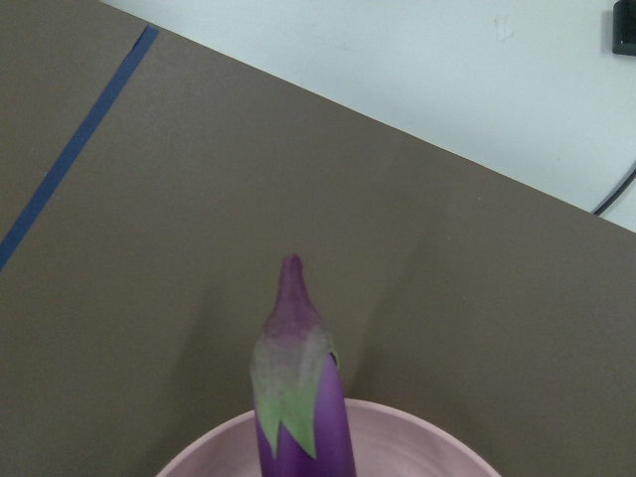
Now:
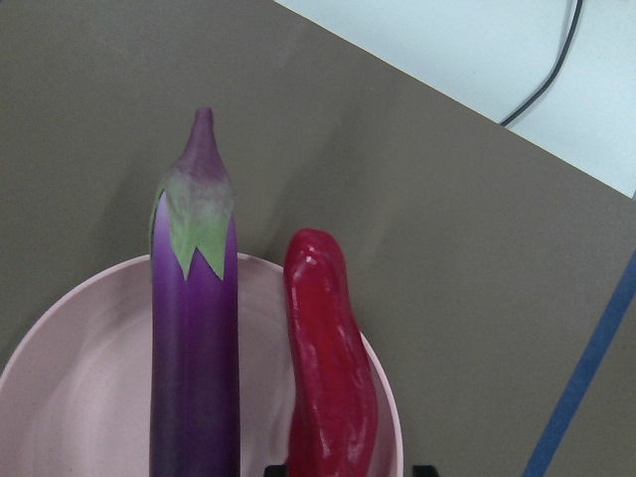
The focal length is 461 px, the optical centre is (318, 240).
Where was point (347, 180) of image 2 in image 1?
[464, 298]
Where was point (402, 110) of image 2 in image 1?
[514, 219]
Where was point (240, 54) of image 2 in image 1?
[336, 173]
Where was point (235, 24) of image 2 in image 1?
[327, 144]
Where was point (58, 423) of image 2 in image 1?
out of view
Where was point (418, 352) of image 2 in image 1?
out of view
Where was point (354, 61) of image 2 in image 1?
[455, 171]
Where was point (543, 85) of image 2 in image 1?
[633, 169]
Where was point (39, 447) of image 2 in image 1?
out of view
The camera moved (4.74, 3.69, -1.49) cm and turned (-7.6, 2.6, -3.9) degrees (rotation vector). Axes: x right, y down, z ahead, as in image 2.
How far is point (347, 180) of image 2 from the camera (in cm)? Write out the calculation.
Same point in image 1: (464, 298)
Lens distortion: small
Corrected for the turn = (464, 298) rotated by (7.6, -2.6, 3.9) degrees = (438, 245)
Disparity in x = 438 - 347 = 91 px
Pixels from centre = 438 - 318 = 120 px
Depth = (focal length · move right - pixels from centre · move ahead) / disparity = (461 · 4.74 - 120 · (-1.49)) / 91 = (2185.14 - (-178.8)) / 91 = 2363.94 / 91 = 26.0 cm
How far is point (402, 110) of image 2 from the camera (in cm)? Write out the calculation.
Same point in image 1: (514, 219)
Lens distortion: small
Corrected for the turn = (514, 219) rotated by (7.6, -2.6, 3.9) degrees = (495, 171)
Disparity in x = 495 - 402 = 93 px
Pixels from centre = 495 - 318 = 177 px
Depth = (focal length · move right - pixels from centre · move ahead) / disparity = (461 · 4.74 - 177 · (-1.49)) / 93 = (2185.14 - (-263.73)) / 93 = 2448.87 / 93 = 26.3 cm
